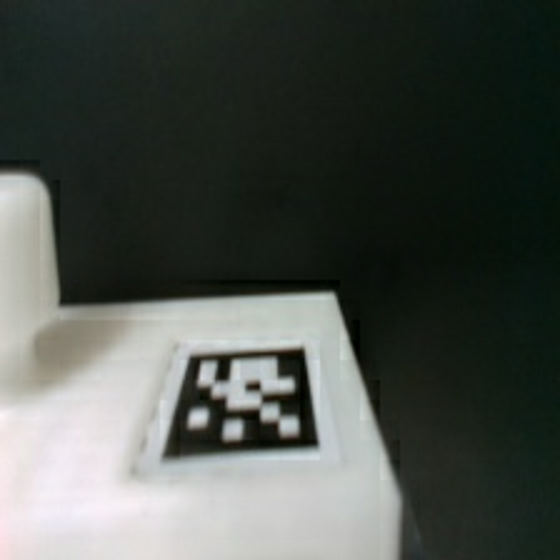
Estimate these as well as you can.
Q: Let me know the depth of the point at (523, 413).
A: 9.7cm
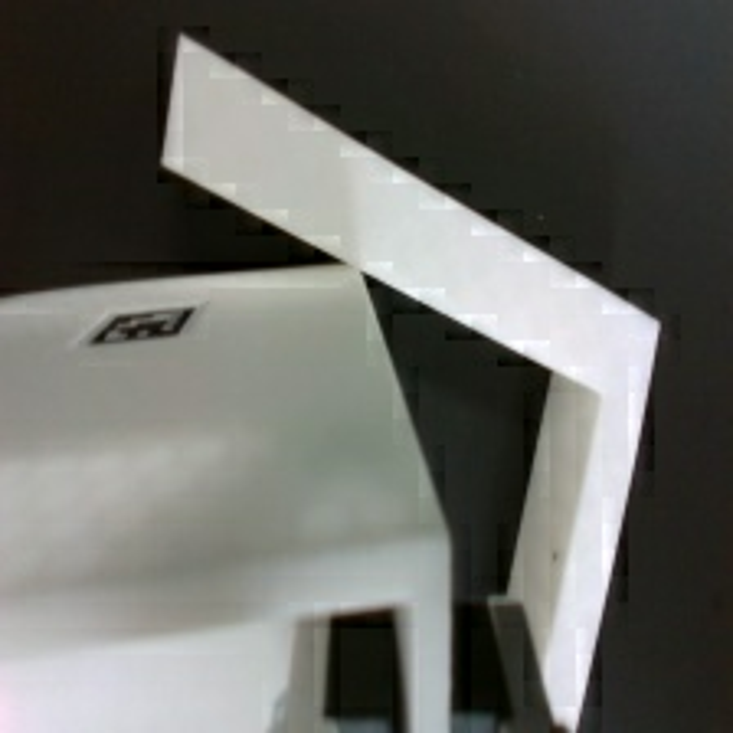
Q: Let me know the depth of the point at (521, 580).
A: 21.5cm
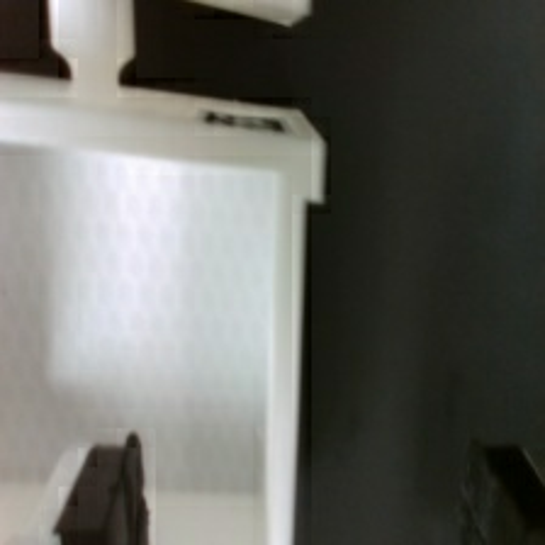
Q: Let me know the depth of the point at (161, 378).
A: 13.7cm
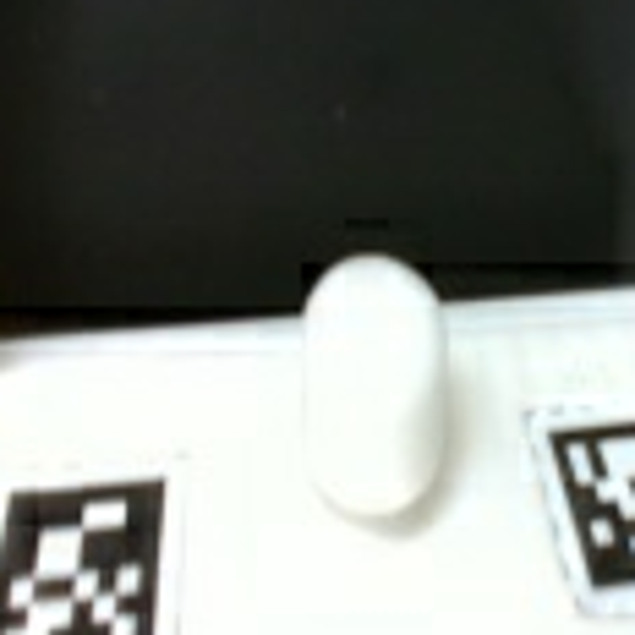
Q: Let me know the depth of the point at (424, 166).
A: 14.7cm
